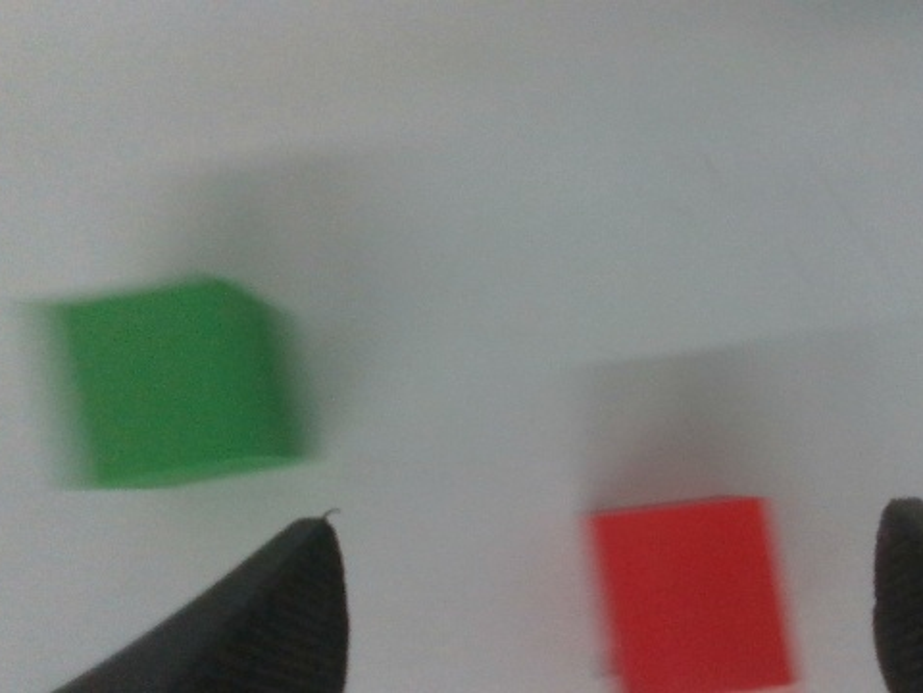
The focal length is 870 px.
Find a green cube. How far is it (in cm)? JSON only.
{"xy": [166, 382], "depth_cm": 23.3}
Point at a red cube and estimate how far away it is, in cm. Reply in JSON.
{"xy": [693, 586], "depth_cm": 23.3}
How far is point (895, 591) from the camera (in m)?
0.11
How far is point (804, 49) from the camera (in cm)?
30.9
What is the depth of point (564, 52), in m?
0.31
